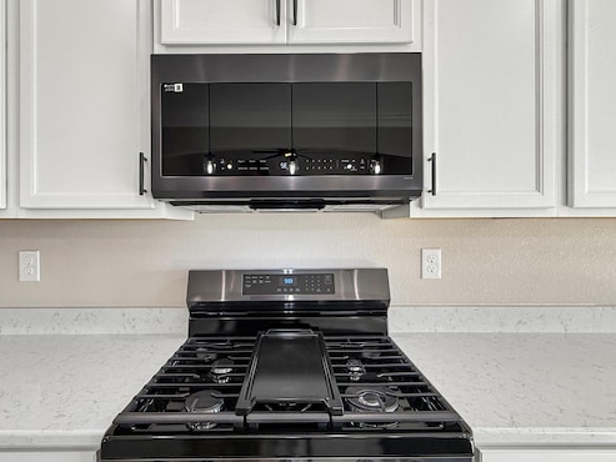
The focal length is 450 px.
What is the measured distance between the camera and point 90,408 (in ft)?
3.26

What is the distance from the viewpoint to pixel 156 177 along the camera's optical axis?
4.19 feet

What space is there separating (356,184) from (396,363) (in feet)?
1.72

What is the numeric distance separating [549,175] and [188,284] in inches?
48.1

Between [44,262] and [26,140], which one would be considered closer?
[26,140]

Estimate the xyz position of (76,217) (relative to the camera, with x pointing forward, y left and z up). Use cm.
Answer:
(133, 70, 4)

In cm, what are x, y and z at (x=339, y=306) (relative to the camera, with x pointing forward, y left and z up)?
(159, -11, -27)

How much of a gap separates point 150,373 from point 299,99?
34.4 inches

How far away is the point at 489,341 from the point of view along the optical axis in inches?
61.0

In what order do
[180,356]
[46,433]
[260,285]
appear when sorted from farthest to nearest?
[260,285], [180,356], [46,433]

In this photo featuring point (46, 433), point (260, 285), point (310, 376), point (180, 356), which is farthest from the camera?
point (260, 285)

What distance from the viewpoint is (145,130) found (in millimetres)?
1326

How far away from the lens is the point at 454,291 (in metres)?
1.69

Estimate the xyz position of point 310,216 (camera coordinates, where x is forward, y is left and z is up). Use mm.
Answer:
(1663, -8, 53)

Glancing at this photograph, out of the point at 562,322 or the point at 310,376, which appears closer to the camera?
the point at 310,376

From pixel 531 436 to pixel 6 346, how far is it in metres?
1.55

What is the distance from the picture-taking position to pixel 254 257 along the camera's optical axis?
1656 millimetres

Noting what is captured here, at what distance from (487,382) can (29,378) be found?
1205mm

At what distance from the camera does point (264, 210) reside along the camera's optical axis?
1.56 metres

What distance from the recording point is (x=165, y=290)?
165 centimetres

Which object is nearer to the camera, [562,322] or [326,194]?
[326,194]

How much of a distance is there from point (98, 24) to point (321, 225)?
961mm

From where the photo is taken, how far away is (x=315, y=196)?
1.30 m
